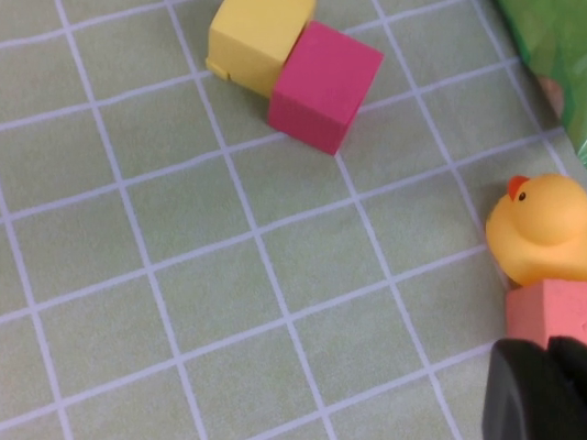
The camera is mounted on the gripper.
Euclidean distance the duck near x=545, y=228 to the salmon block near x=571, y=316: 4 cm
depth to the duck near x=545, y=228: 27 cm
depth of the salmon block near x=571, y=316: 27 cm
pixel x=37, y=199 depth value: 29 cm
range to pixel x=286, y=215: 30 cm
